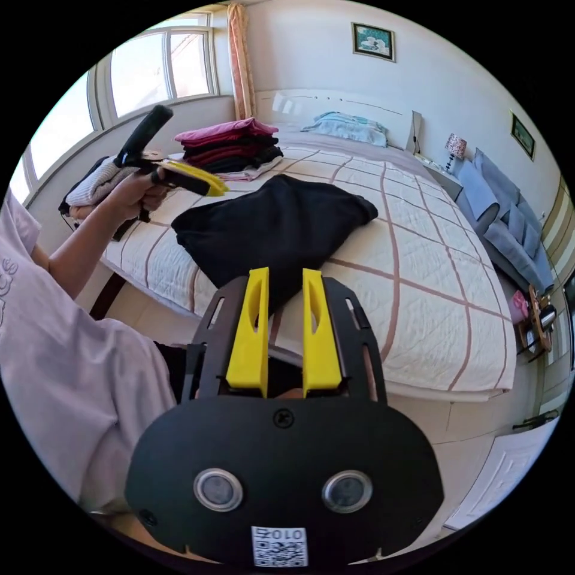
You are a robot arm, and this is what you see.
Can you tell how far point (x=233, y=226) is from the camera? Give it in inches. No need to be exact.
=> 12 inches.
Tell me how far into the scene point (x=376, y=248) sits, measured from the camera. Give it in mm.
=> 326 millimetres.
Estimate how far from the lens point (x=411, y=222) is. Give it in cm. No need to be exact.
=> 39 centimetres.
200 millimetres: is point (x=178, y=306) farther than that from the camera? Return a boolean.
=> True
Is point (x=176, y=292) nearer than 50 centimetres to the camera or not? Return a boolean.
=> True
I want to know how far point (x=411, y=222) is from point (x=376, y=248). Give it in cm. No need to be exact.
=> 22 centimetres.
